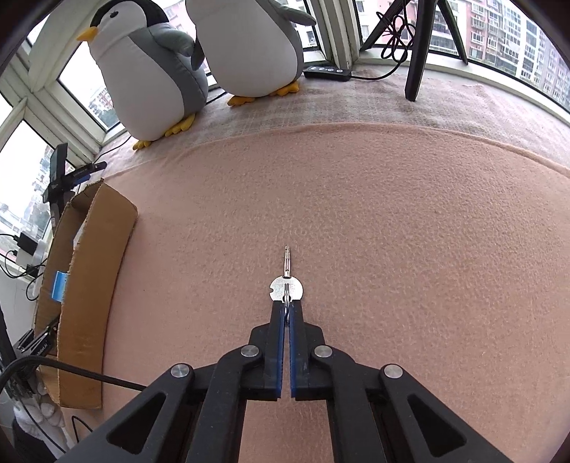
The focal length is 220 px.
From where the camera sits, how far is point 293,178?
18.3 cm

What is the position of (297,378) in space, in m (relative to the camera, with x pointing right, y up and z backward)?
(0.004, -0.050, -0.065)

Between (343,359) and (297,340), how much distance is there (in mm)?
21

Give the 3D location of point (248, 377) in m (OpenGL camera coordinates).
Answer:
(-0.013, -0.051, -0.066)

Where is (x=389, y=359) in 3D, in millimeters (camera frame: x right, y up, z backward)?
(61, -73, -104)

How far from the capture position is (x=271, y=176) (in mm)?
191

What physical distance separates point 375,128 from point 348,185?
77mm

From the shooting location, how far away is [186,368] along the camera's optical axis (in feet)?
0.207

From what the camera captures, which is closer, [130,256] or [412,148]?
[412,148]

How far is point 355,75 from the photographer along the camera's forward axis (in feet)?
0.805

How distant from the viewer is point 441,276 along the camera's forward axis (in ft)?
0.378

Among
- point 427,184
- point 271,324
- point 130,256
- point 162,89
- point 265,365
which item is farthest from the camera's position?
point 162,89

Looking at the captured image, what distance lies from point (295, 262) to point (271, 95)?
9.59 inches

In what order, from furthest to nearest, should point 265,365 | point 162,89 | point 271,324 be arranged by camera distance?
1. point 162,89
2. point 271,324
3. point 265,365

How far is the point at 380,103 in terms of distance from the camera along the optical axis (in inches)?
8.15

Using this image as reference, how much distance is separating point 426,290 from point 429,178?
90 millimetres

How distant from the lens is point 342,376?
2.42 inches

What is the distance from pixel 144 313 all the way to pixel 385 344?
197 millimetres

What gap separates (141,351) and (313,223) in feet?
0.616

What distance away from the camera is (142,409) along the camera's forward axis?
4.2 centimetres

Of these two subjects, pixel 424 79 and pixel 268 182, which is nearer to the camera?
pixel 268 182

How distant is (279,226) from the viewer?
16.5 cm

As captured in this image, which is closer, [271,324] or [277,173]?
[271,324]
